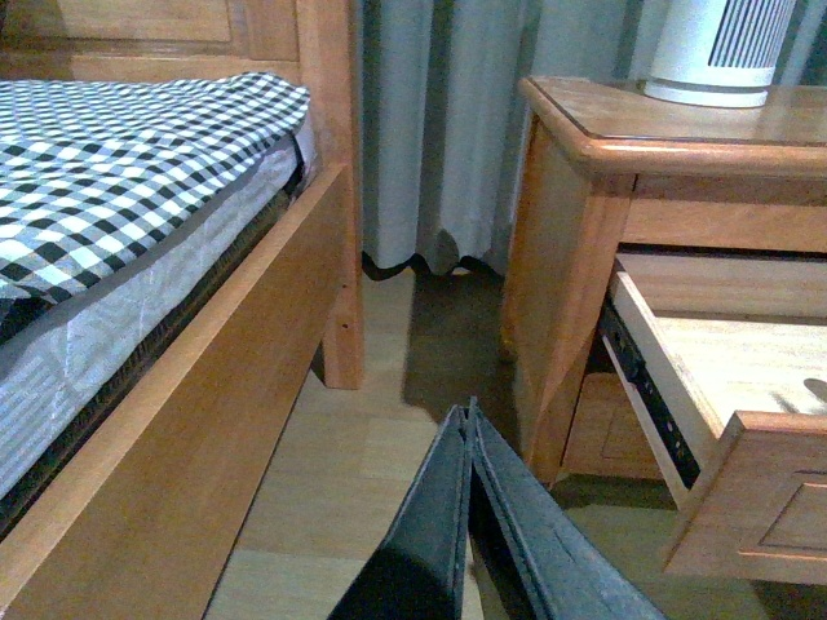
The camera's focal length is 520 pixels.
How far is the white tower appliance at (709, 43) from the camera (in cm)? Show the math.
True size ≈ 12.0 cm
Endpoints: (663, 29), (775, 64)
Size in the image = √((775 − 663)² + (64 − 29)²) = 117 px
Distance = focal length × true size ÷ size in the image = 520 × 12.0 ÷ 117 = 53.3 cm
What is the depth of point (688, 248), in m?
0.47
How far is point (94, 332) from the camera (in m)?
0.25
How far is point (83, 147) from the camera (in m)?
0.34
